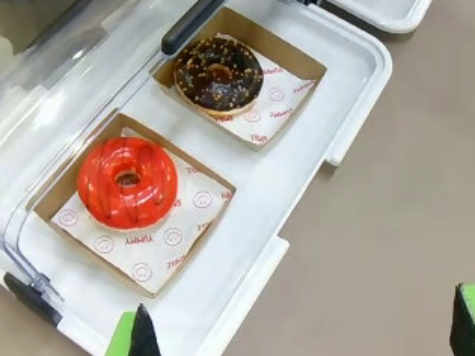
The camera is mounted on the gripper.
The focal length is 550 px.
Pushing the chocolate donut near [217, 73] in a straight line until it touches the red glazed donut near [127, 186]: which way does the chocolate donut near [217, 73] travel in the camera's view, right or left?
left
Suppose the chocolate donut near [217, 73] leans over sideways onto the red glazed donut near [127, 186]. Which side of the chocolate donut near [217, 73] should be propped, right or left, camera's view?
left
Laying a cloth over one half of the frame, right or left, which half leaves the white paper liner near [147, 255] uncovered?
right
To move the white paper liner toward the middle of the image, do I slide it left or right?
right
